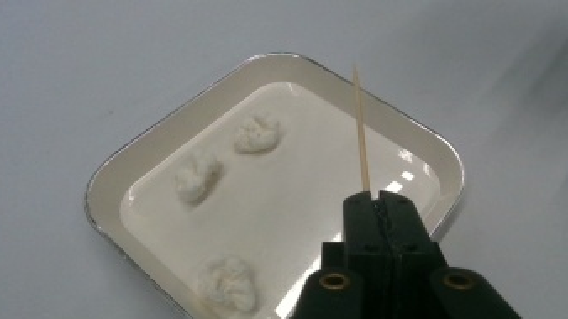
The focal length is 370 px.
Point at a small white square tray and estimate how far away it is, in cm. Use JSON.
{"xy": [268, 214], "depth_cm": 18.9}
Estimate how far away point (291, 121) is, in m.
0.221
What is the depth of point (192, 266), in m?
0.173
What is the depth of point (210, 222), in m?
0.185
